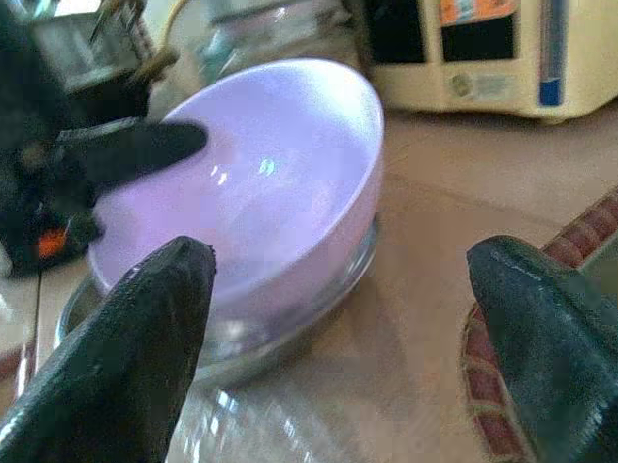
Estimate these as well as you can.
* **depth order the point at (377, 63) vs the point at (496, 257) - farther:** The point at (377, 63)
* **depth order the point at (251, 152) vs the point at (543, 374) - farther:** The point at (251, 152)
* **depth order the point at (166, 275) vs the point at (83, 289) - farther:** The point at (83, 289)
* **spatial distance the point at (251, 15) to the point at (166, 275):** 338 mm
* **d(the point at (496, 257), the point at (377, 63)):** 390 mm
